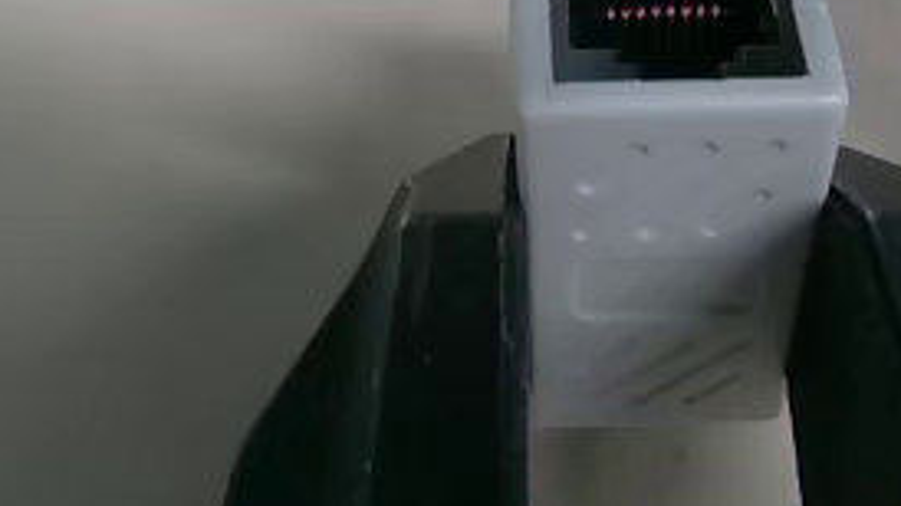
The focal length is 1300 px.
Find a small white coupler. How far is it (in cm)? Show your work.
Pixel: (675, 179)
Edge pixels: (522, 185), (831, 175)
Apparent size = √((831 - 522)² + (185 - 175)²) = 309 px
Physical size ≈ 2.0 cm
Depth = focal length · physical size / apparent size = 1300 · 2.0 / 309 = 8.4 cm
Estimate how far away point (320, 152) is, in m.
0.12
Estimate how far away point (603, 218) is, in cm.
8.6
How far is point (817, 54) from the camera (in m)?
0.08
